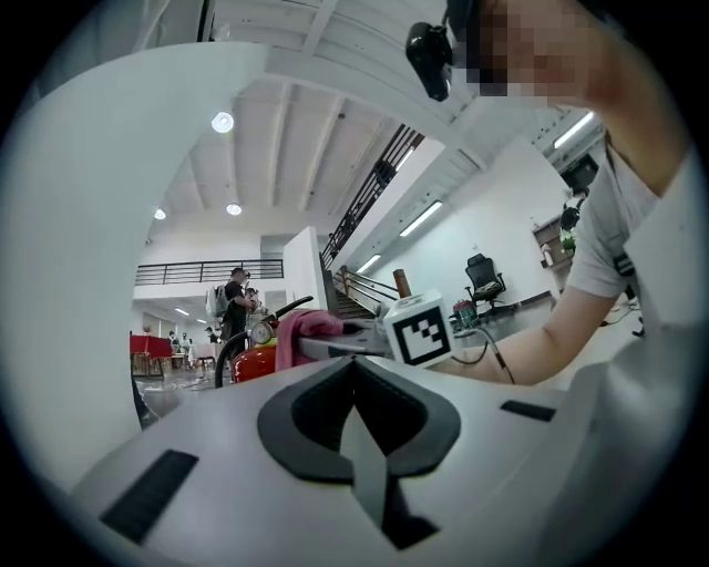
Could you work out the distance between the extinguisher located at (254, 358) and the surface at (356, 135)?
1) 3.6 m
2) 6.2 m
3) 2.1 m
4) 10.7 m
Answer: 2) 6.2 m
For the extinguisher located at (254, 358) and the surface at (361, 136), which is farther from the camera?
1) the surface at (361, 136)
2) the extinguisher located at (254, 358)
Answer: 1) the surface at (361, 136)
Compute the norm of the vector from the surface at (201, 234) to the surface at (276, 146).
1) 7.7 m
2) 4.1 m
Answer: 2) 4.1 m
